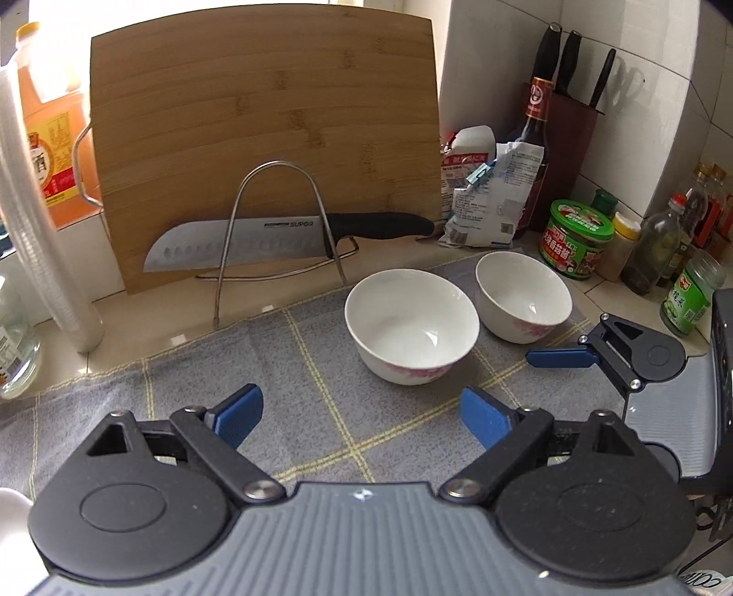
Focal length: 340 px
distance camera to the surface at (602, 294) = 16 in
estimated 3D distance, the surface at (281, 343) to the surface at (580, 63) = 24 in
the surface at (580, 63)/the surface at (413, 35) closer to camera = the surface at (413, 35)
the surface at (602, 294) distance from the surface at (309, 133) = 17 in
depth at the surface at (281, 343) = 12 in
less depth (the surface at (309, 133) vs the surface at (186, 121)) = the surface at (186, 121)
